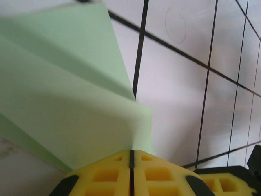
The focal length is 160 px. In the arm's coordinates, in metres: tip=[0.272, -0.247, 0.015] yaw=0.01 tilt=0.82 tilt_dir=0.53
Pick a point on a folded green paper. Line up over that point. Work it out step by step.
Folded green paper: pixel (73, 102)
Spot straight below the gripper: (123, 153)
Gap right in the image ~ -0.031 m
Gap up in the image ~ 0.034 m
Image right, in the arm's axes = (cos(yaw), sin(yaw)) = (cos(0.01), sin(0.01)) = (1.000, 0.010)
Image up, in the arm's axes = (-sin(yaw), cos(yaw)) = (-0.010, 1.000)
Move = gap right * image right + gap up * image up = -0.031 * (1.000, 0.010) + 0.034 * (-0.010, 1.000) = (-0.031, 0.034) m
Goal = tip + move = (0.272, -0.247) + (-0.031, 0.034) = (0.241, -0.213) m
Length of the move = sqrt((-0.031)**2 + 0.034**2) = 0.046 m
Lined up already (within 0.02 m)? 0.046 >= 0.02, so no
